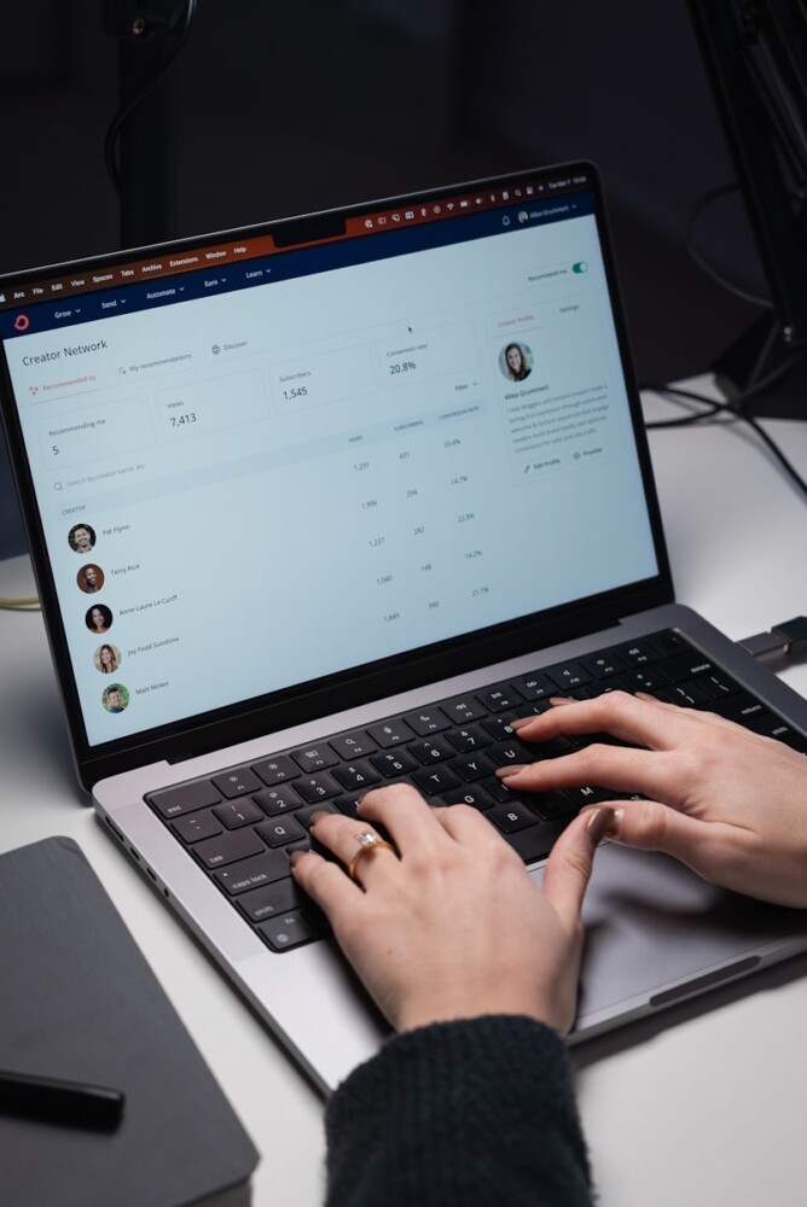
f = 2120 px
How long do you think the keyboard key located at 254,872 is? Answer: ~2.9 cm.
